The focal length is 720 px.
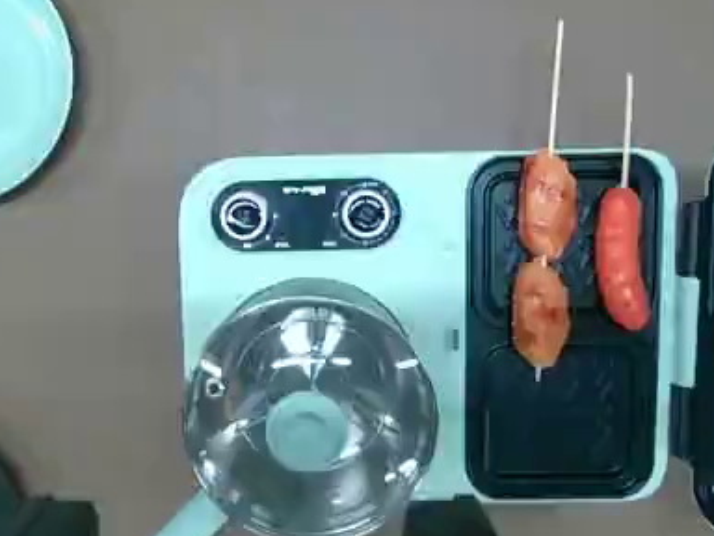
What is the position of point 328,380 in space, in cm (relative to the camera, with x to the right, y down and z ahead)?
(-1.8, 6.7, 42.5)

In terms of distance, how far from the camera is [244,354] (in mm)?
428

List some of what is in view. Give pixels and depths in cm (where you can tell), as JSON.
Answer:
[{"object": "glass-lidded pot", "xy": [309, 423]}, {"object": "black grill plate", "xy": [564, 419], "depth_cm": 53.5}]

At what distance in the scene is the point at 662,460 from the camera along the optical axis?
54.0 cm

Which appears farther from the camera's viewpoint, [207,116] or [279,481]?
[207,116]

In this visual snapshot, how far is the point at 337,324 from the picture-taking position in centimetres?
43.4

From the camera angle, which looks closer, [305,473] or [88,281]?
[305,473]

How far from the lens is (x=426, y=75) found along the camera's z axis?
56.3cm

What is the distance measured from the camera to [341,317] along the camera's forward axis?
1.429ft

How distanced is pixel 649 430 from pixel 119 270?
421 mm

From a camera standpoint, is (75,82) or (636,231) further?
(75,82)

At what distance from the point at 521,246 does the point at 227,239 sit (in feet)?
0.686

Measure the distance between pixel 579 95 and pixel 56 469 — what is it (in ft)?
1.700

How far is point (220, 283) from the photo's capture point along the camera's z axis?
517 mm

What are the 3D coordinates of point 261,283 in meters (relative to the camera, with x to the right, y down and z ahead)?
(-0.070, 0.012, 0.517)

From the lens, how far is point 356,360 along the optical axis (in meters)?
0.435

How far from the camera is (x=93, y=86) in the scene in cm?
55.3

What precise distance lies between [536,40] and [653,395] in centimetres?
27.9
